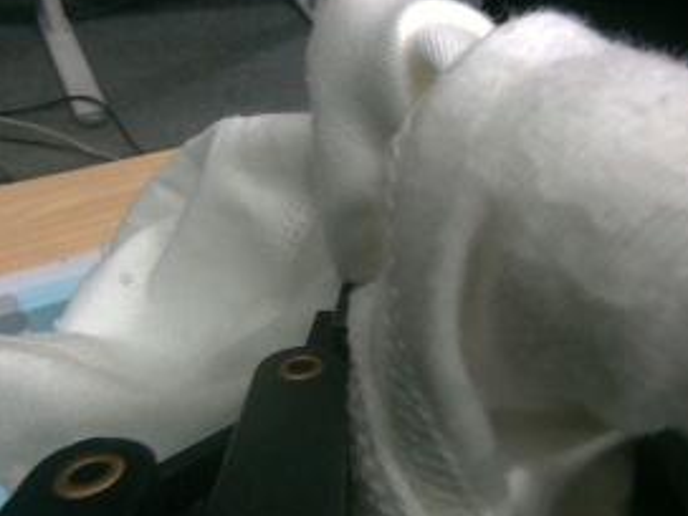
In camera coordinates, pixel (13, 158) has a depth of 130 cm.
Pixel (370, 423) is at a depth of 7 cm.
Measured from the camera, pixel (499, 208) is 6 cm away.
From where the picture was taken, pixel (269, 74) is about 160 cm away.
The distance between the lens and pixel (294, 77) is 161 cm.
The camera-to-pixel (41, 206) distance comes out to 41 cm.
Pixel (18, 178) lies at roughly 126 cm from the camera.
